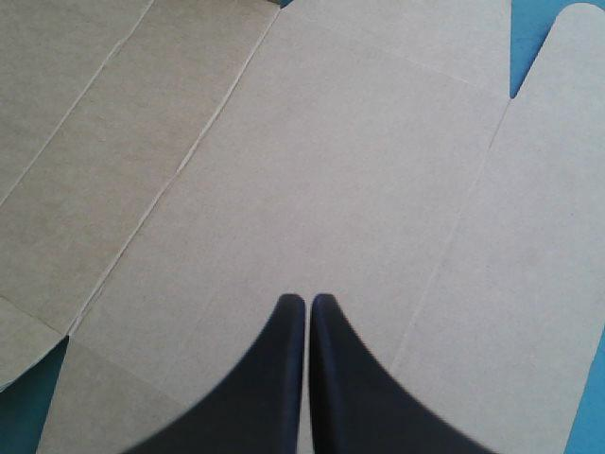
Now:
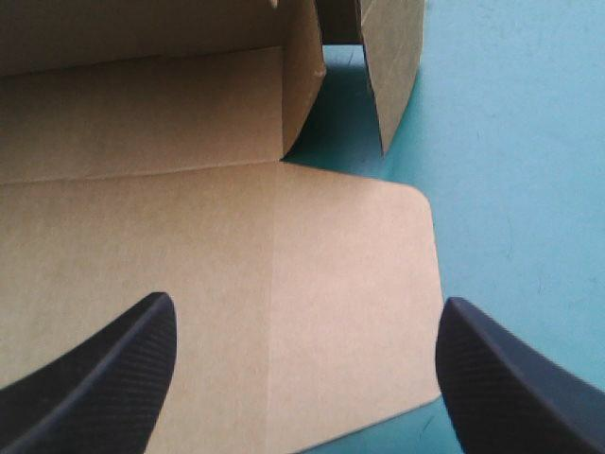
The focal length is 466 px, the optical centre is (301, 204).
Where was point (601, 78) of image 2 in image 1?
out of view
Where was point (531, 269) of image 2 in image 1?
out of view
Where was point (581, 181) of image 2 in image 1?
out of view
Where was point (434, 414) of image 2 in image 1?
out of view
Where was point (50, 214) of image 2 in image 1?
[110, 210]
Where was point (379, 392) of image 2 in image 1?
out of view
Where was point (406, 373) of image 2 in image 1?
out of view
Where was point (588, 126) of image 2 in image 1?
out of view
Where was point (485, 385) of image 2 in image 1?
on the gripper
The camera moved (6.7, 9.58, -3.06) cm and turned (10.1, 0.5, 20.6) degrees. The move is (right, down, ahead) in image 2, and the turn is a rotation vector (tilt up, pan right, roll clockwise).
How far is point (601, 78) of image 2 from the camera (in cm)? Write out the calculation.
In image 1: out of view, so can't triangulate
Depth by eye ≈ 30.6 cm
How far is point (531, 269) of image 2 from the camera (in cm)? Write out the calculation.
In image 1: out of view, so can't triangulate
Depth by eye ≈ 26.1 cm
